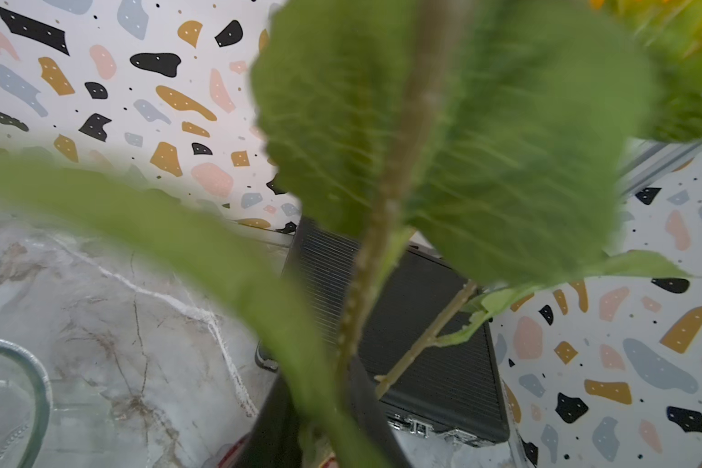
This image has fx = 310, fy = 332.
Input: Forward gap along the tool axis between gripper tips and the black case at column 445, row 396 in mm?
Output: approximately 152 millimeters
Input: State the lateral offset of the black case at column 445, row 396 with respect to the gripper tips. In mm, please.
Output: 137 millimeters right
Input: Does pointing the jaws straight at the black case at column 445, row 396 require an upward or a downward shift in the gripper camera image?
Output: down
